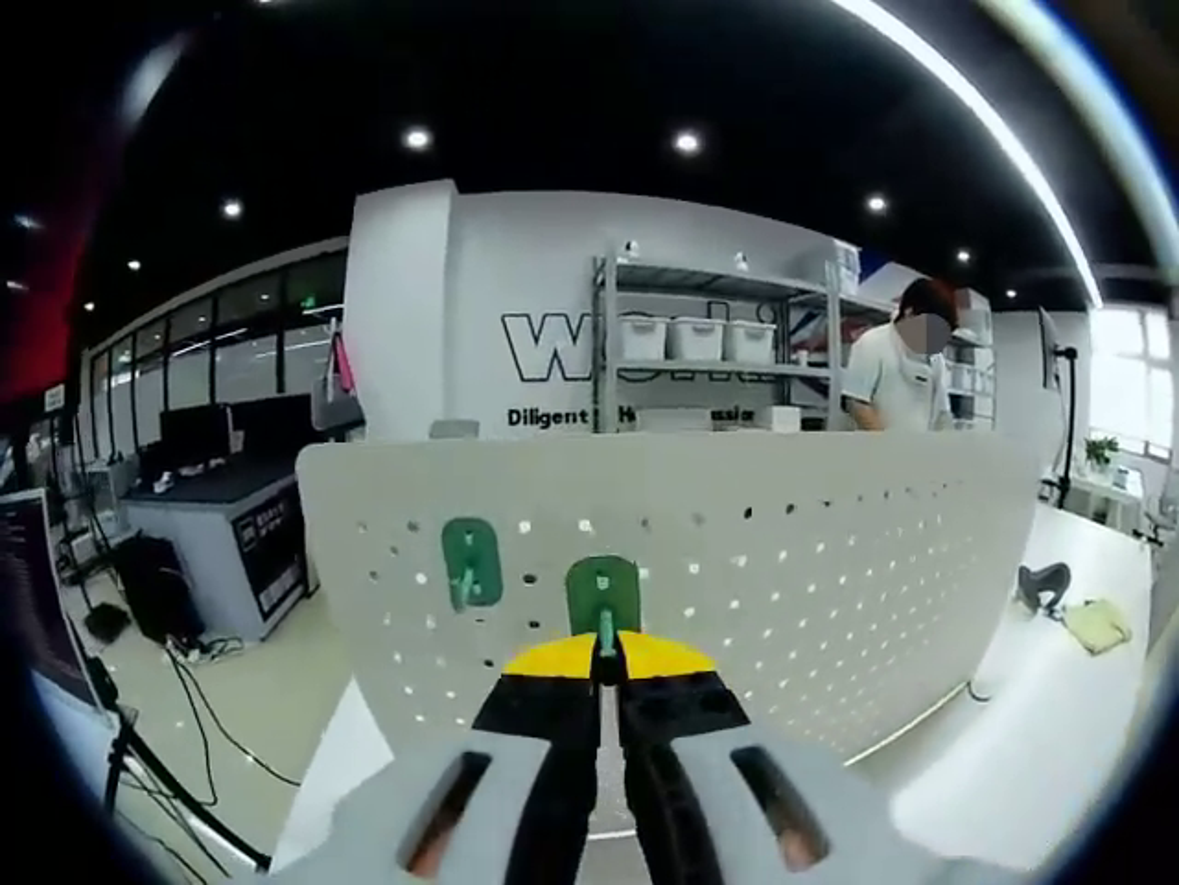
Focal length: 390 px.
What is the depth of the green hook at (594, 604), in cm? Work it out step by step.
Real span ~ 2.3 cm
Endpoints: (569, 607), (637, 599)
Span in pixels = sqrt((637 - 569)**2 + (607 - 599)**2) = 68 px
Depth = focal length * real span / span in pixels = 390 * 2.3 / 68 = 13.2 cm
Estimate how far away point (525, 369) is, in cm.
250.7
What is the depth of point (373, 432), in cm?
214.3
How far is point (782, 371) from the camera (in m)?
2.17
